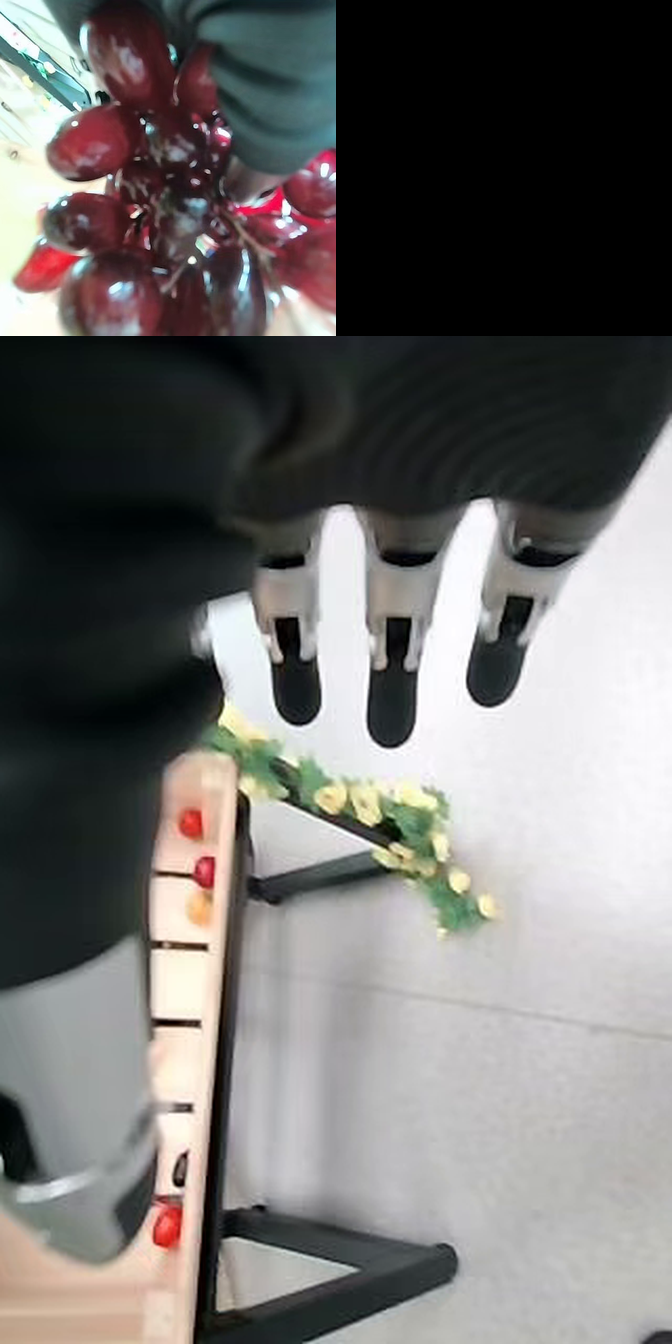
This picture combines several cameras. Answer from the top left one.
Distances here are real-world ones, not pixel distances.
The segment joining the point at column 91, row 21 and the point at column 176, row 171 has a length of 5.3 centimeters.
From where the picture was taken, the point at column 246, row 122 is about 5.9 centimeters away.
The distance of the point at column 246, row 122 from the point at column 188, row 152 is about 2.5 centimeters.
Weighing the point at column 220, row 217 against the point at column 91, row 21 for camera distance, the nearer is the point at column 91, row 21.
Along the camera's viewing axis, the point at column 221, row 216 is 8.9 centimeters out.
